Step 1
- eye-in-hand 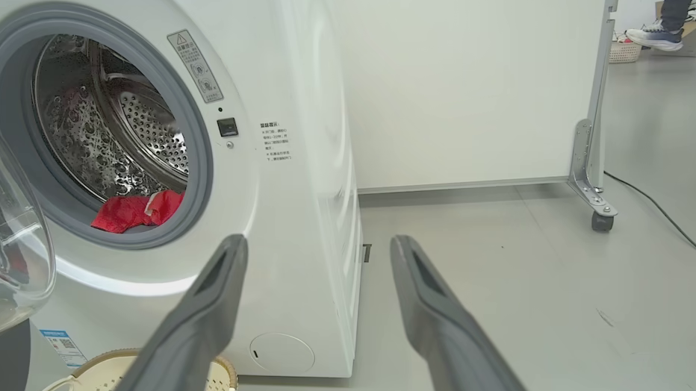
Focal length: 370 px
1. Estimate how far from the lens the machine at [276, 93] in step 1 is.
I'd say 338 millimeters.
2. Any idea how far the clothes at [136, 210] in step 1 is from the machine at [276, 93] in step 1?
approx 293 millimeters
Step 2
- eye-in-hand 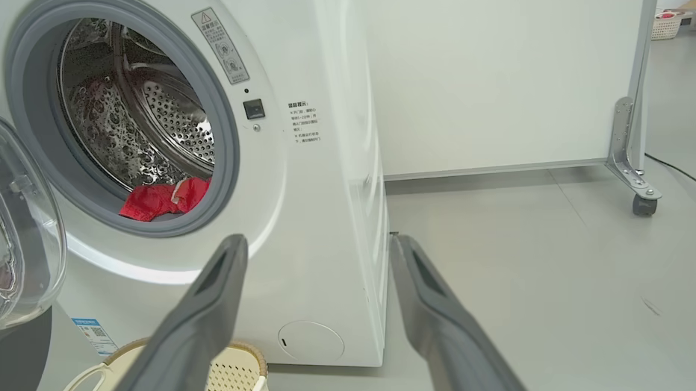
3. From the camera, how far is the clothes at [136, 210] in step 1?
The depth is 481 millimeters.
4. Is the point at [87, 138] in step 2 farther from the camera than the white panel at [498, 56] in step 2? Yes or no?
No.
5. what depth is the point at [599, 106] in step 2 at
Somewhere near 821 millimeters.
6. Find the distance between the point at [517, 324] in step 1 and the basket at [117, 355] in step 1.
Best guess: 603 millimeters.
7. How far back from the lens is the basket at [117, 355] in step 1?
The camera is 469 millimeters from the basket at [117, 355] in step 1.
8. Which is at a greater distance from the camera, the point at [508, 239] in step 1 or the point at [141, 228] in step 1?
Looks like the point at [508, 239] in step 1.
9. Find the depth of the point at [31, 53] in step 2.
Roughly 350 millimeters.
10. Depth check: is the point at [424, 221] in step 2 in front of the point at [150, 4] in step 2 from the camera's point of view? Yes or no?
No.
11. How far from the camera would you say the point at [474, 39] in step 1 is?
776 millimeters from the camera.
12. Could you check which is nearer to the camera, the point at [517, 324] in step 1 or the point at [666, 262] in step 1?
The point at [517, 324] in step 1 is closer.
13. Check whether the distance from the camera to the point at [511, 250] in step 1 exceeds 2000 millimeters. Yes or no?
No.
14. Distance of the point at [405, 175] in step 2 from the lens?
Somewhere near 930 millimeters.
